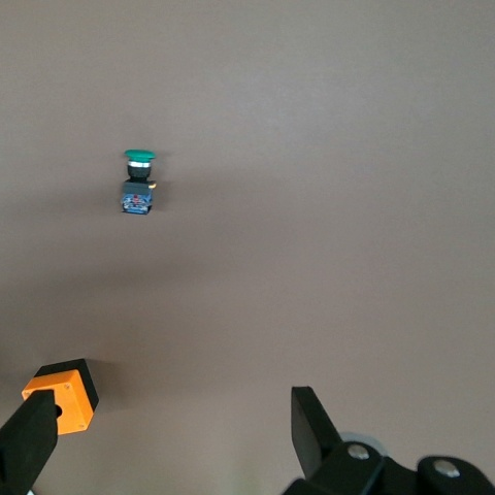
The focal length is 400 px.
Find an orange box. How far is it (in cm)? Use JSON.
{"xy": [62, 397], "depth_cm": 53.9}
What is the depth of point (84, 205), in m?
0.534
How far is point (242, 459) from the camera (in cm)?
63.1
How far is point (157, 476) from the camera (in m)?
0.646
